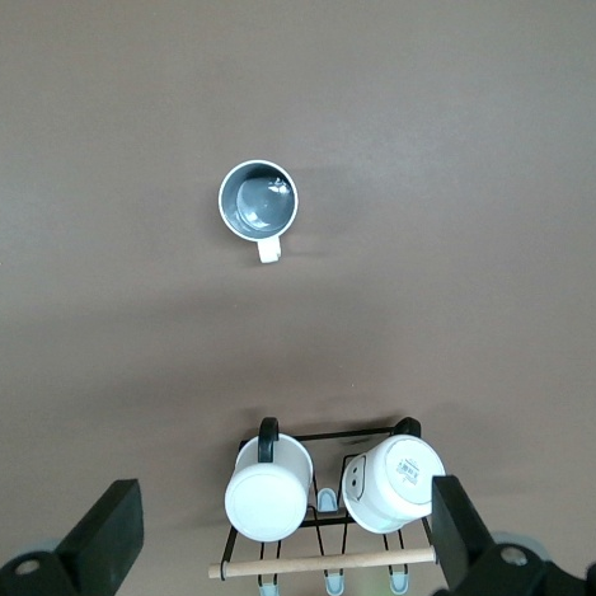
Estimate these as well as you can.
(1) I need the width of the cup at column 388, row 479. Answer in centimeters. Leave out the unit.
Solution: 8
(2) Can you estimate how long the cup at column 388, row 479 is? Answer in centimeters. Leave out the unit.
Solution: 12
